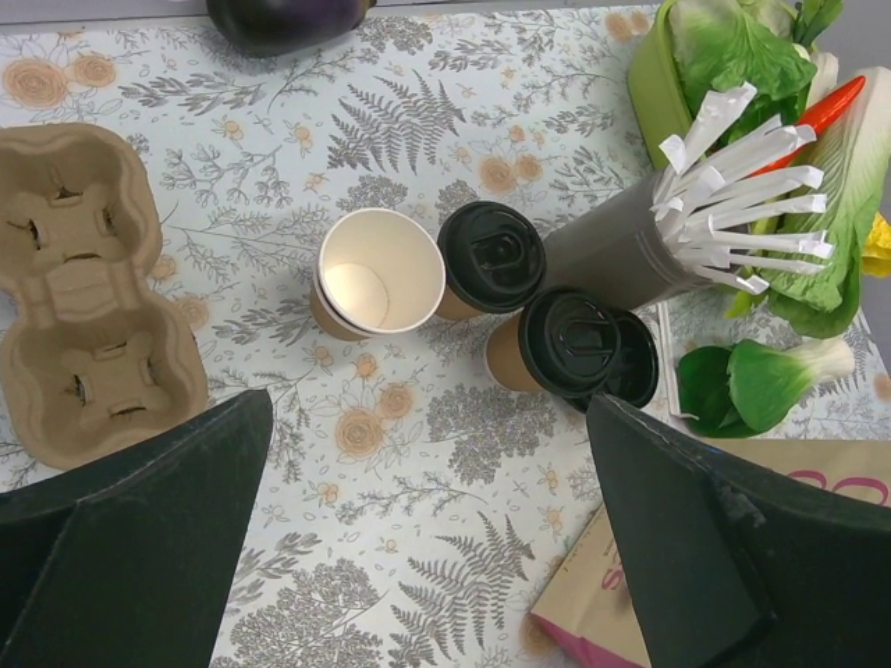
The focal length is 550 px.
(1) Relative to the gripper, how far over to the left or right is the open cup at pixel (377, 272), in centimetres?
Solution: left: 4.7 cm
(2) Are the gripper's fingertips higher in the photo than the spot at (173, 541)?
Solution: yes
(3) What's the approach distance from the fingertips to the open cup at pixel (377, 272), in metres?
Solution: 0.249 m
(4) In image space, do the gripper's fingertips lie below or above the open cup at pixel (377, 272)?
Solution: below
